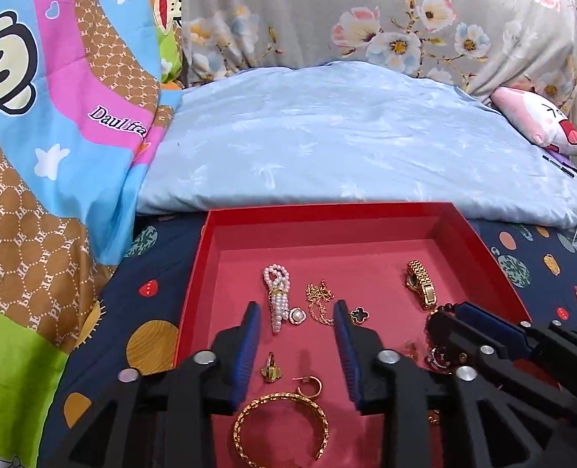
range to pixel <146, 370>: 15.9 cm
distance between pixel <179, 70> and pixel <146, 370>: 84.1 cm
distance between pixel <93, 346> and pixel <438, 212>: 35.7 cm
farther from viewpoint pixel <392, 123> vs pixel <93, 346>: pixel <392, 123>
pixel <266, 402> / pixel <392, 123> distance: 50.7 cm
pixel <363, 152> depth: 34.4 cm
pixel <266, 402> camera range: 14.7 cm
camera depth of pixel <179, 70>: 66.6 cm
